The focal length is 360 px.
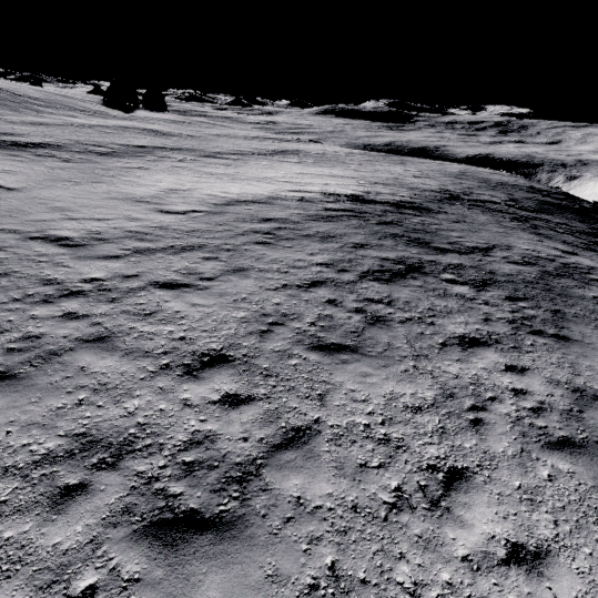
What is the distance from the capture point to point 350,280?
10220mm

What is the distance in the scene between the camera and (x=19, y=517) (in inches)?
152

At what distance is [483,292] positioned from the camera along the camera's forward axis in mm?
10918

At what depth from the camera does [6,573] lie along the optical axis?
135 inches

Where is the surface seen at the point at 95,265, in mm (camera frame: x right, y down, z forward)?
(-5383, -893, 9304)

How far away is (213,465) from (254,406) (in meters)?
1.14

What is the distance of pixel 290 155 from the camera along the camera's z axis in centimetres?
3477

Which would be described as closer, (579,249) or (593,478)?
(593,478)

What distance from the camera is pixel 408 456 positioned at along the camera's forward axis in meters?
5.16

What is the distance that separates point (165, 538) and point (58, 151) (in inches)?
1090

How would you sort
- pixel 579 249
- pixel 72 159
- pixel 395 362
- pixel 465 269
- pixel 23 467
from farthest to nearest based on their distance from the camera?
pixel 72 159 → pixel 579 249 → pixel 465 269 → pixel 395 362 → pixel 23 467

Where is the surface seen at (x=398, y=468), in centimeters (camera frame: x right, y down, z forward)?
(136, 231, 495)

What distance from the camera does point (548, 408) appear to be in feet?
21.3

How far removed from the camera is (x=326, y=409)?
18.9 ft

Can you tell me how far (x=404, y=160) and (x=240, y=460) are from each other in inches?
1647

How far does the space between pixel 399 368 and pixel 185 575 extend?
15.7 ft

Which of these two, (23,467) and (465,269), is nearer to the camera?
(23,467)

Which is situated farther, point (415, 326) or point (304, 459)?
point (415, 326)

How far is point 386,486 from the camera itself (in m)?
4.69

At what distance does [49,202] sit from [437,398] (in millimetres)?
15406

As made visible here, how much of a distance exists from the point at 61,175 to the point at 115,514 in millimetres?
19215

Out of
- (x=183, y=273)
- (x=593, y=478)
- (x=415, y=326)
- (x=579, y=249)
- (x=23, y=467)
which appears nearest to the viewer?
(x=23, y=467)

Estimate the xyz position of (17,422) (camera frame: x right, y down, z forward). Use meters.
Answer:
(-3.88, 1.69, 4.88)
